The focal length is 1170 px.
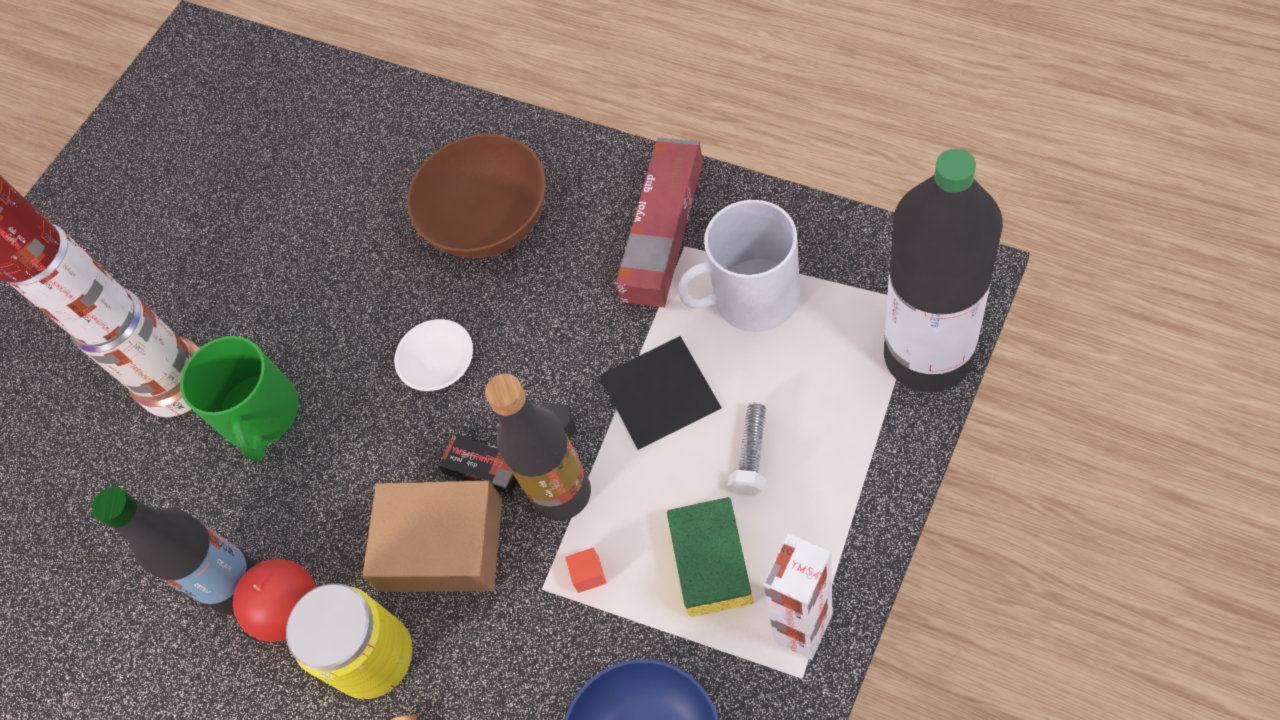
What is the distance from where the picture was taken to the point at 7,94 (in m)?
2.599

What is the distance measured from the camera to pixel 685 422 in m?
1.171

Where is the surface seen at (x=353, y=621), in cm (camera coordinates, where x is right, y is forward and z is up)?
(-24.7, 100.8, -22.5)

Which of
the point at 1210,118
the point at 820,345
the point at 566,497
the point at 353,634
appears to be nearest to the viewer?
the point at 353,634

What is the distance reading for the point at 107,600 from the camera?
1.180 meters

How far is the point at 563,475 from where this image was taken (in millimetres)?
1067

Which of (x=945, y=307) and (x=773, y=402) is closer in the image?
(x=945, y=307)

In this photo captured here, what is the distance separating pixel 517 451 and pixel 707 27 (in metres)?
1.584

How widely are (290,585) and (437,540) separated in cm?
14.1

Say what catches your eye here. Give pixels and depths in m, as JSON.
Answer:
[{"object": "can", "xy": [142, 353], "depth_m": 1.178}]

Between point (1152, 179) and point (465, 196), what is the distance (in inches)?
52.30

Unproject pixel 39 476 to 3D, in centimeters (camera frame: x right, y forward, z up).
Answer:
(-64.6, 126.0, -12.5)

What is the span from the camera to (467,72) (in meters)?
2.425

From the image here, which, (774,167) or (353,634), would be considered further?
(774,167)

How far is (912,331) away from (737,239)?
0.757ft

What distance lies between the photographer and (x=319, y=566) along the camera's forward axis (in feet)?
3.815

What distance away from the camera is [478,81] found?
94.83 inches

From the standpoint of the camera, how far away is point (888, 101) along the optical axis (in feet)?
7.317
